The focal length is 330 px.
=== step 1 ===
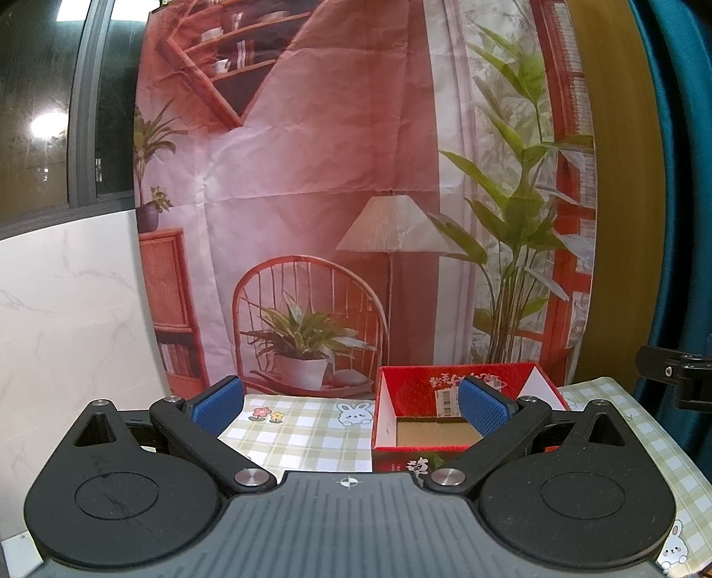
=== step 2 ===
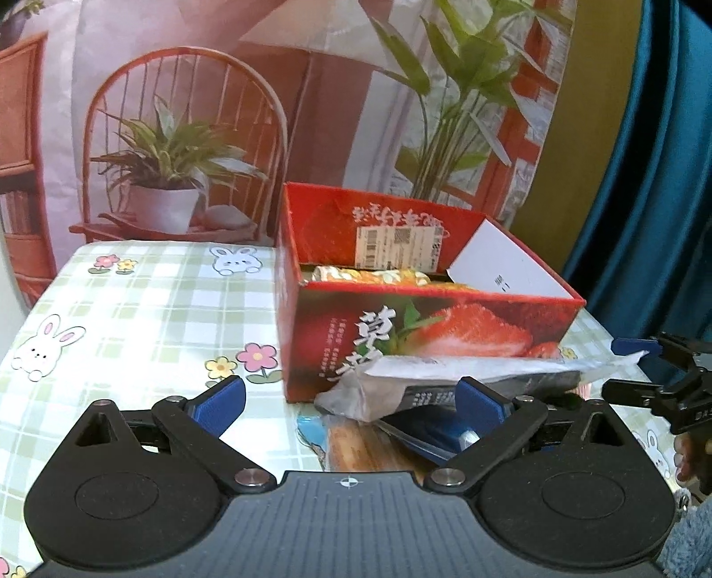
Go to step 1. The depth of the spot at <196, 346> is 868 mm.
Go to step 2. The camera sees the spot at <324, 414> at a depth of 269 mm.
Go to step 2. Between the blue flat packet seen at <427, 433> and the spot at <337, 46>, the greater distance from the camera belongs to the spot at <337, 46>.
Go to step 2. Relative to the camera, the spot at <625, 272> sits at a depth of 581 mm.
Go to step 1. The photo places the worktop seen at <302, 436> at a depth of 592 mm.
